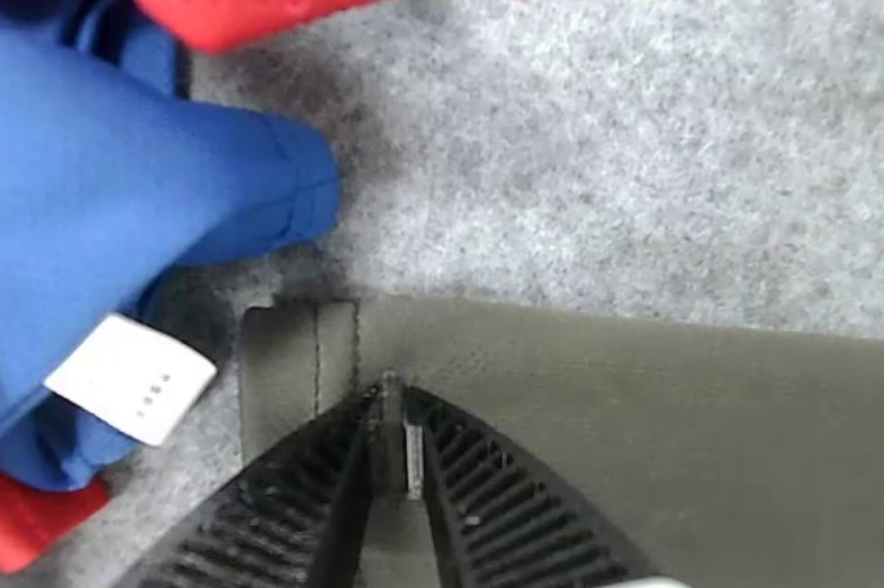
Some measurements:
Query: which direction in depth does the blue shirt at (88, 205) travel to get to the olive shirt at (650, 440): farther from the camera or closer to it?
Result: farther
Query: Would you say the white label at (130, 380) is wider than 2.7cm?
Result: No.
Query: right or left: where does the blue shirt at (88, 205) have to go to get to the olive shirt at (650, 440)?
Result: right
Query: quick one: does the olive shirt at (650, 440) move right or left to get to the white label at (130, 380)?
Result: left
Query: The white label at (130, 380) stays where it is. Does the blue shirt at (88, 205) need to move up or down in the image to get there?
Result: down
Query: vertically in the picture, does the blue shirt at (88, 205) go down or up to reach the olive shirt at (650, 440)?
Result: down
